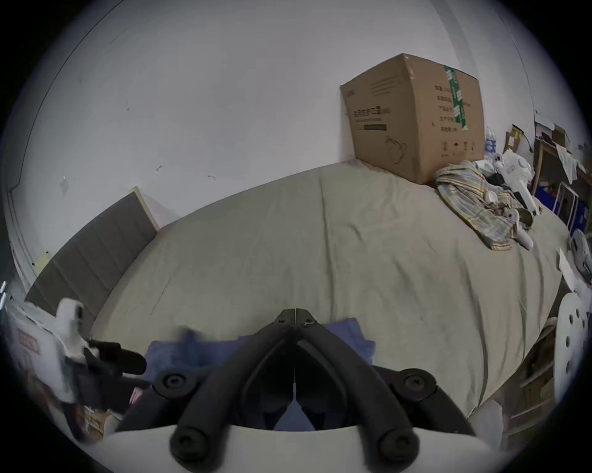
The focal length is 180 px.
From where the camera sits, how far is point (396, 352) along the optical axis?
17.1cm

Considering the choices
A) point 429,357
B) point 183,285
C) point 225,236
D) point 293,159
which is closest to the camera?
point 429,357

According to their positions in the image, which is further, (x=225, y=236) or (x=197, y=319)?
(x=225, y=236)

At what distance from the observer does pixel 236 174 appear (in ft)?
3.277

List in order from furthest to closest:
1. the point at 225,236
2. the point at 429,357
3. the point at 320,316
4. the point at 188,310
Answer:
the point at 225,236
the point at 188,310
the point at 320,316
the point at 429,357

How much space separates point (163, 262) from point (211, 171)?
0.645 m

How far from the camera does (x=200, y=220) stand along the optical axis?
2.695ft

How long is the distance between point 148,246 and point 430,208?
134.7cm

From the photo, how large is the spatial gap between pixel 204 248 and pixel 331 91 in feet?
3.547

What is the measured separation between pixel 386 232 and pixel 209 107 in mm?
1096

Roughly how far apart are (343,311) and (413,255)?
17.9 cm

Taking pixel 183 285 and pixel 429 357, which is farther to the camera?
pixel 183 285

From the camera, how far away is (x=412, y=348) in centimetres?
16.6

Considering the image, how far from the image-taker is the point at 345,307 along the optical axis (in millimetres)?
254

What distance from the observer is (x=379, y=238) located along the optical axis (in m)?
0.361

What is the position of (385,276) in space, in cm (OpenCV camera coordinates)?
(15.6, 7.0, 27.7)

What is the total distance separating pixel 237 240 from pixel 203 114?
33.30 inches

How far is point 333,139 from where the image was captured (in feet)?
3.158

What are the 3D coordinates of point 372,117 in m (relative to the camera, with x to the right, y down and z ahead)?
(0.365, -0.569, 0.659)

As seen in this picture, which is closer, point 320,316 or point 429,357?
point 429,357

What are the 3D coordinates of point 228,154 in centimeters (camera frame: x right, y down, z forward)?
(-40.3, -49.3, 92.9)

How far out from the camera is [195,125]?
0.793m

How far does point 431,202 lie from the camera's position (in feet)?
1.354
